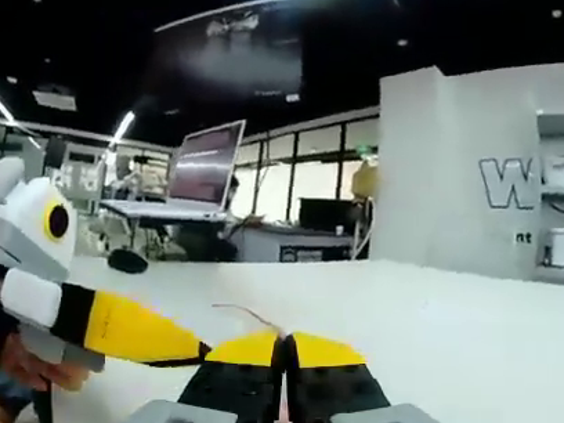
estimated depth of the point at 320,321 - 40.0 cm
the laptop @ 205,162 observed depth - 80.3 cm
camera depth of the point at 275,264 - 86.1 cm
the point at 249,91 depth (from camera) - 71.1 cm
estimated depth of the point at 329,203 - 392.4 cm
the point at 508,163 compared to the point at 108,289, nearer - The point at 108,289
